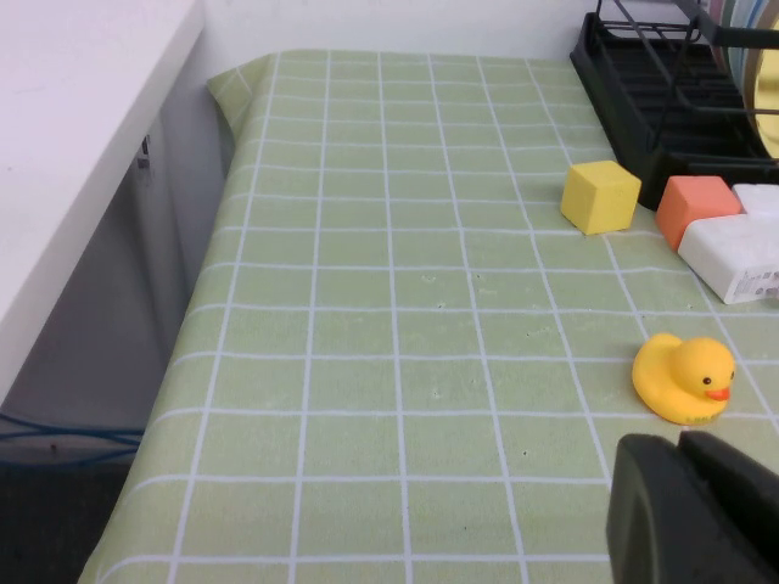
A grasp on the rubber duck requires a jaw opening of about 0.05 m.
The real-world distance between the rubber duck seen at column 683, row 377 and the rack seen at column 679, row 127 is approximately 0.27 m.
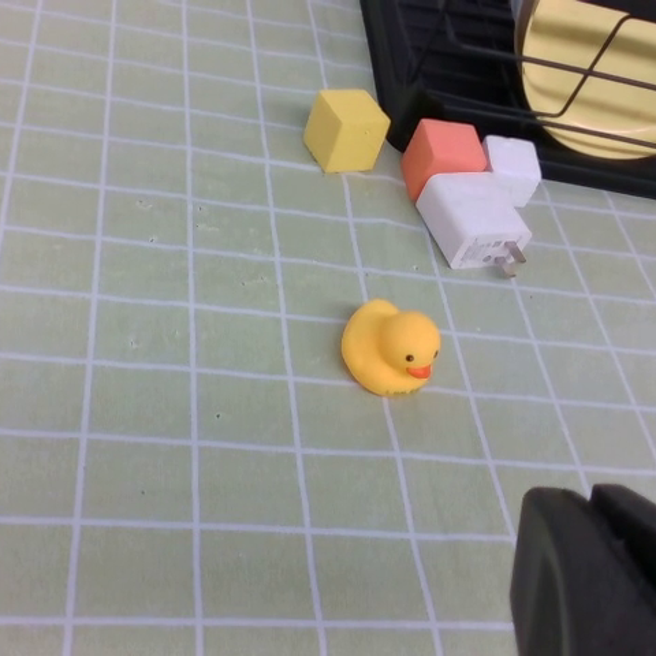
A grasp on the white plug adapter seen at column 468, row 212 requires a jaw opening of about 0.05 m.
The real-world distance between the yellow plate seen at column 569, row 30 and the orange block seen at column 444, row 146 is approximately 0.11 m.
